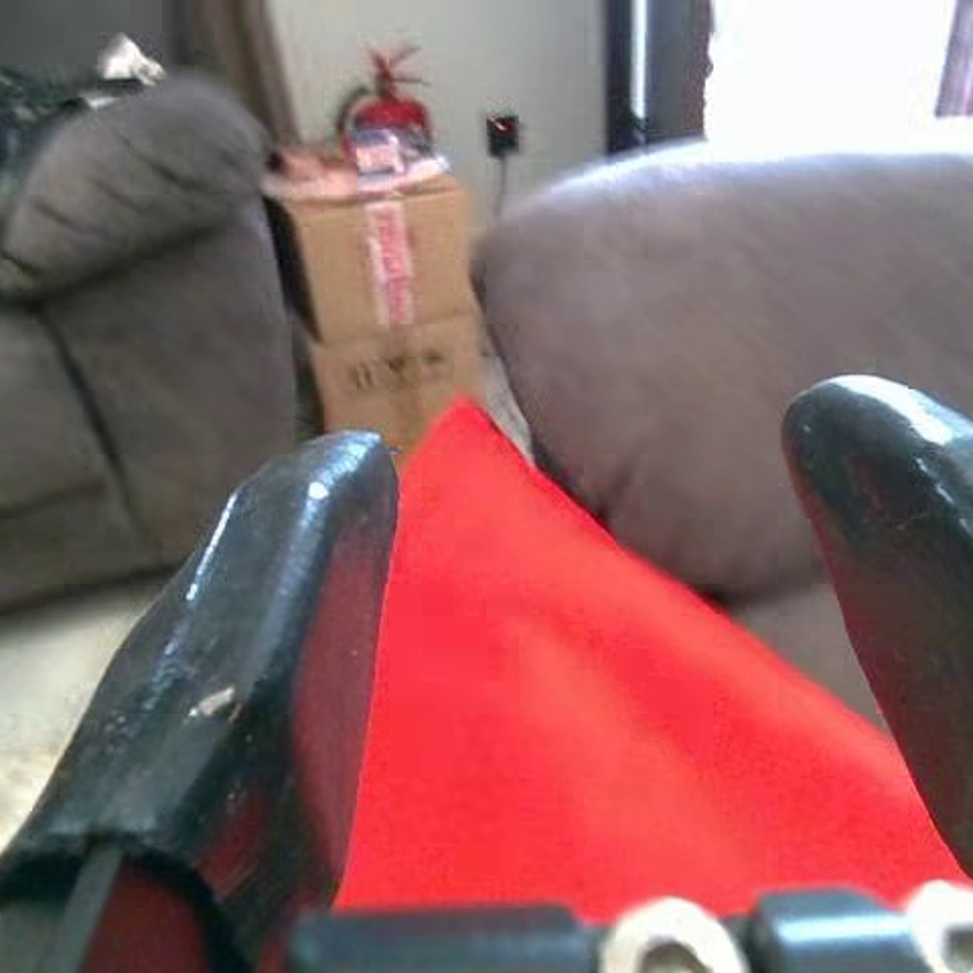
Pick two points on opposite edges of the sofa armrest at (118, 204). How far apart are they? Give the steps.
Actual span ~ 15.2 cm
Edge pixels: (81, 116), (140, 256)
Span in pixels = sqrt((140 - 81)**2 + (256 - 116)**2) = 152 px
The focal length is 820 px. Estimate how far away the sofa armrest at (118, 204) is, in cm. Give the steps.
Depth = focal length * actual span / span in pixels = 820 * 15.2 / 152 = 82.0 cm
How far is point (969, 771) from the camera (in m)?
0.069
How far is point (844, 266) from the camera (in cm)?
39.3
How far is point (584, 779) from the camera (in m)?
0.246
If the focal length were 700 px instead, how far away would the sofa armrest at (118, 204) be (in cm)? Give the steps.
Depth = focal length * actual span / span in pixels = 700 * 15.2 / 152 = 70.0 cm
